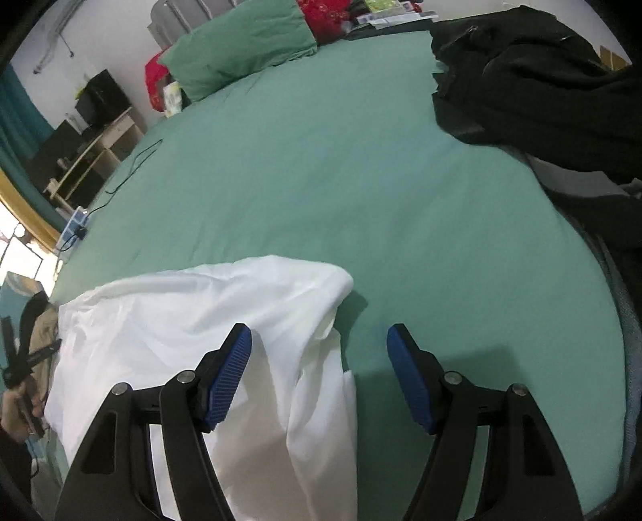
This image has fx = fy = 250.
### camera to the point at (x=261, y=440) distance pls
4.1 in

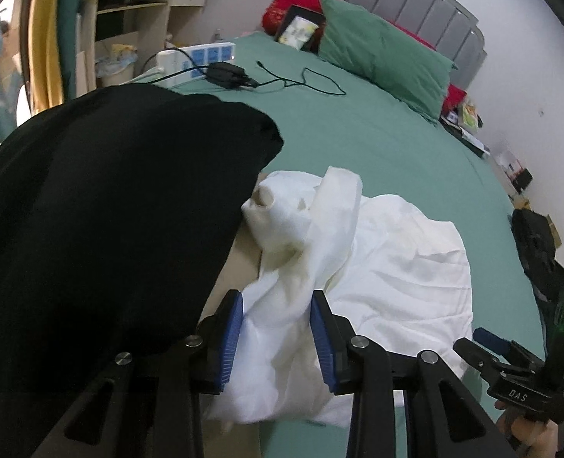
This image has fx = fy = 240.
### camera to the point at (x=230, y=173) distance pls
5.4 in

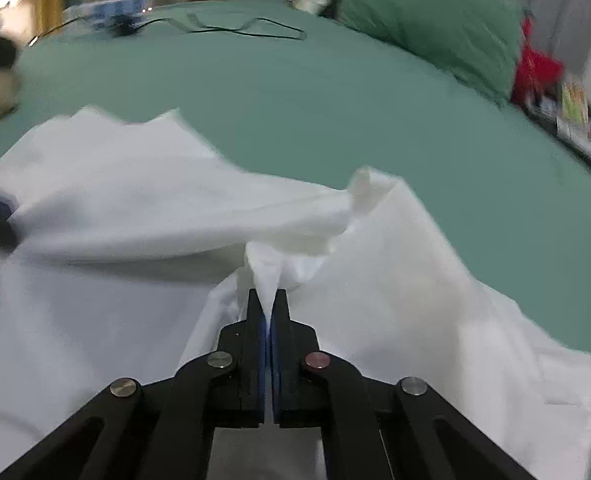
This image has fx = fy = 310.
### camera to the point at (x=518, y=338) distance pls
6.3 in

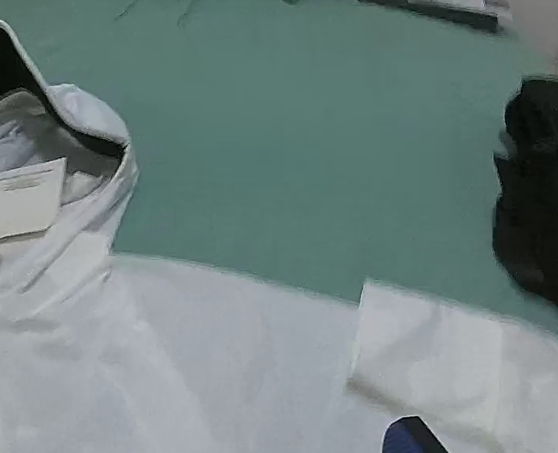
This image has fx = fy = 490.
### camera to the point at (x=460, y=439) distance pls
8.9 in

